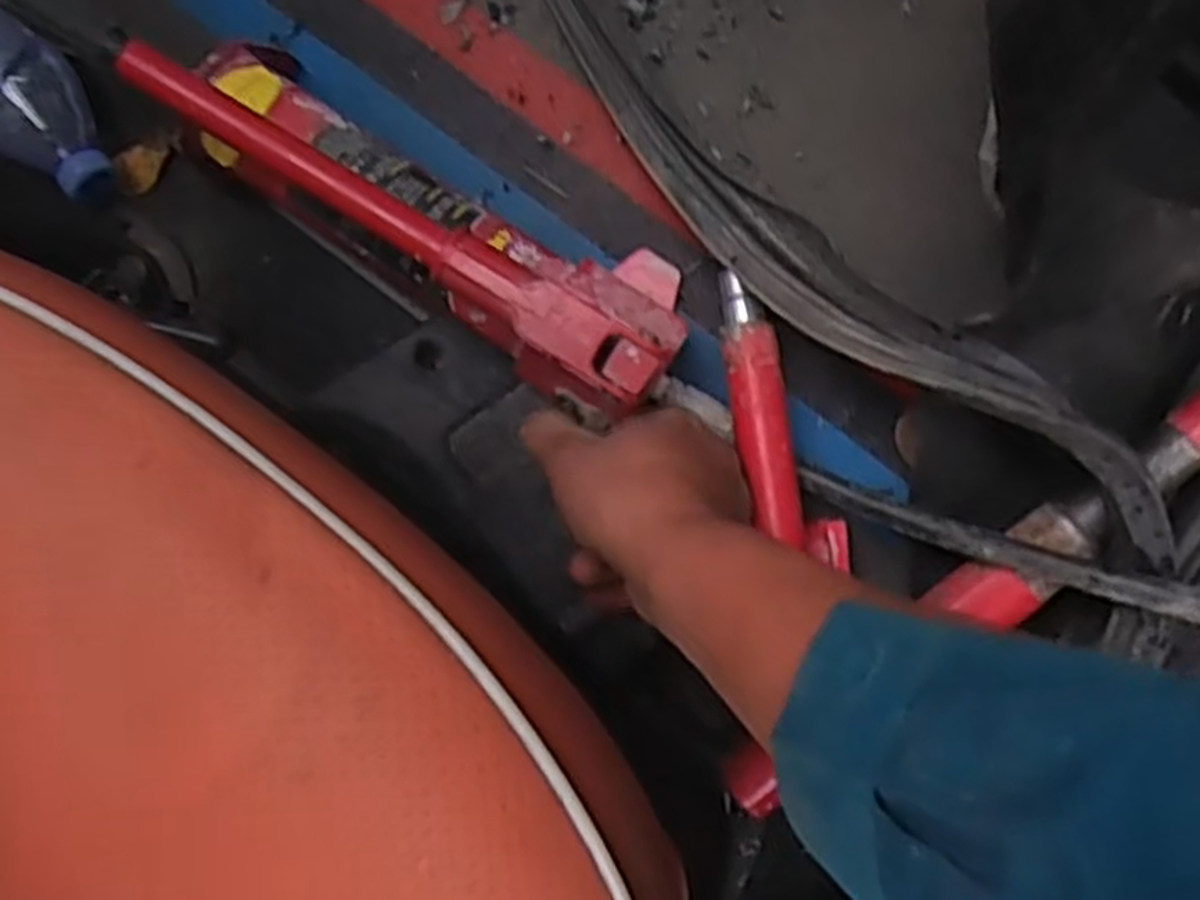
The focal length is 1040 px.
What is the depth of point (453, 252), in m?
0.482
